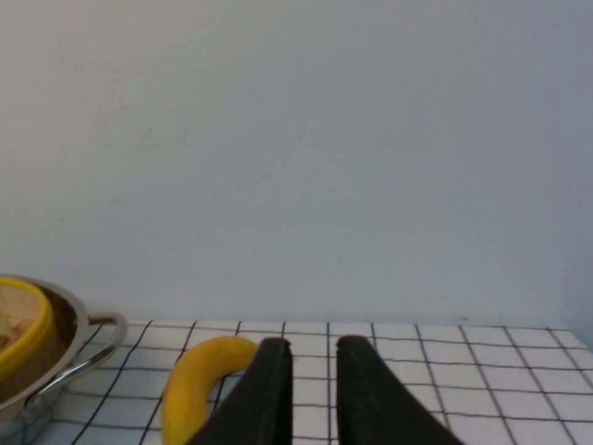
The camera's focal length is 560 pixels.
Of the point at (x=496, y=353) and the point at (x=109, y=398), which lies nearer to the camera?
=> point at (x=109, y=398)
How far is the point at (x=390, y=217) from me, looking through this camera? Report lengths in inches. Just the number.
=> 22.7
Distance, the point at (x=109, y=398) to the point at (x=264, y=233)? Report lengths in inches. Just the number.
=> 8.5
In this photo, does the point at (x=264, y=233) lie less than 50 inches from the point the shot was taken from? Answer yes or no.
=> Yes
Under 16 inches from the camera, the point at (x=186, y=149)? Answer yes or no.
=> No
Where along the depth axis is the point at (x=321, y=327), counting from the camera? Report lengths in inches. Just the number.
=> 23.7
